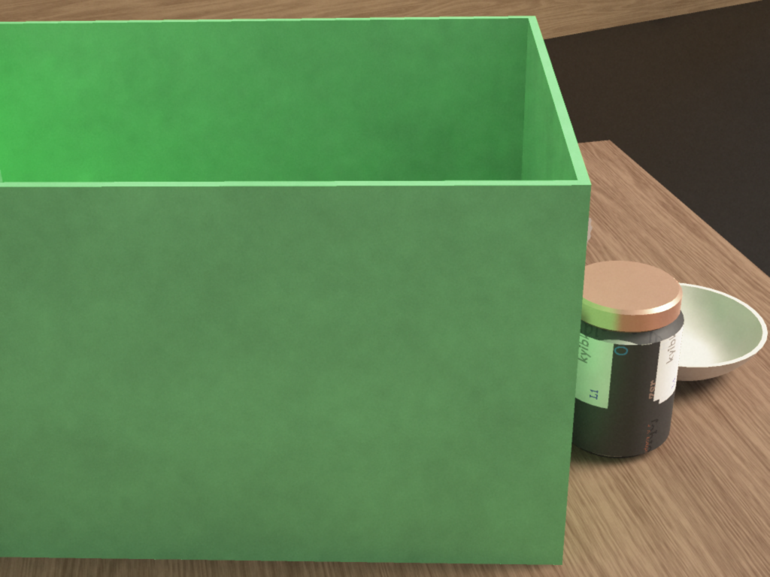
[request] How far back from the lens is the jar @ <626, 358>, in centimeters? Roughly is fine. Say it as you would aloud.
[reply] Sixty-one centimetres
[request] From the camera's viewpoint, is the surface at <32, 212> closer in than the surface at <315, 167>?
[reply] Yep
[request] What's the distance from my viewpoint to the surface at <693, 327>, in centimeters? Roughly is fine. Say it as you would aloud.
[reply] Seventy-seven centimetres
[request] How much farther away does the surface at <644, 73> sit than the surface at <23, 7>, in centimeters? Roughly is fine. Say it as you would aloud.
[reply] Sixty-four centimetres
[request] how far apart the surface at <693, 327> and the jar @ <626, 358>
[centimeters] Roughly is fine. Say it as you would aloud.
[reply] Eighteen centimetres
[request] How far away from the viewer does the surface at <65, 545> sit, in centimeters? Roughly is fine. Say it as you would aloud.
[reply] Fifty-eight centimetres
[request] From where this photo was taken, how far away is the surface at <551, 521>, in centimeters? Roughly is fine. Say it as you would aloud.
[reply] Fifty-five centimetres
